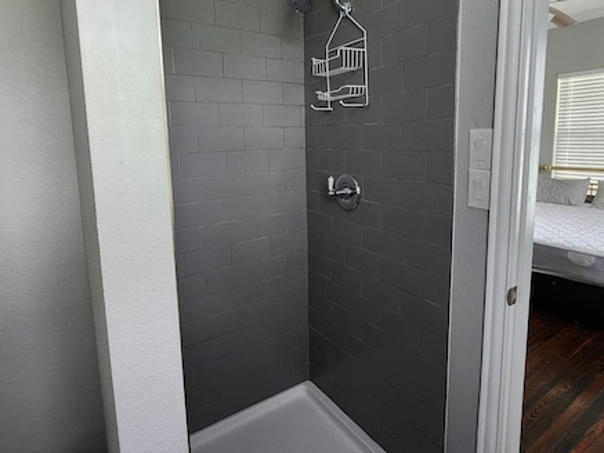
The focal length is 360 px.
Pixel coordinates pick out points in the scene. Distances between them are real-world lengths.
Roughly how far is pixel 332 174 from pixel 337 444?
125 cm

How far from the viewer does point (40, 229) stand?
48.8 inches

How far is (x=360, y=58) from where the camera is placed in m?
1.41

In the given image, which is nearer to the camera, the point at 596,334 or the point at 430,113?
the point at 430,113

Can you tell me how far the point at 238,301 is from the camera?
183cm

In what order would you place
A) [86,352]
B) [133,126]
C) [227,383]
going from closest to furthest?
[133,126], [86,352], [227,383]

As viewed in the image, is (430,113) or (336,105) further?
(336,105)

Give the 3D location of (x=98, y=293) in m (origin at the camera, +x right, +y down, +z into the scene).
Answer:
(-0.46, 0.15, 0.86)

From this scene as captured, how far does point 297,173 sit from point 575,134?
4.08 metres

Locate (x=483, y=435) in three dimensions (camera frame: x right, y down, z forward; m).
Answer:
(0.58, 0.65, 1.23)

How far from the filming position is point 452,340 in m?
1.29

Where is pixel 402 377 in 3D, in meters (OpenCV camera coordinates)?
(0.41, 0.60, 1.55)

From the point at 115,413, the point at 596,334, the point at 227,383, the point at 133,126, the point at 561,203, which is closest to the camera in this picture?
the point at 133,126

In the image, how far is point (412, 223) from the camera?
4.45 ft

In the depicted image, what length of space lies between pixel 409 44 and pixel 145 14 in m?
0.91

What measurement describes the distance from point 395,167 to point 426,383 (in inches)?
32.4

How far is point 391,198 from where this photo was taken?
4.67 ft

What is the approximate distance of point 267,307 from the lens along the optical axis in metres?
1.92

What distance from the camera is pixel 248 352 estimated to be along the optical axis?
1.92 metres

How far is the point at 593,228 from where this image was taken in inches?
117

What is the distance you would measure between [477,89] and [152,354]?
1.10 metres

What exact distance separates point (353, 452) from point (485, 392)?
0.82 meters

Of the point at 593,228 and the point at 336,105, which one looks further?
the point at 593,228
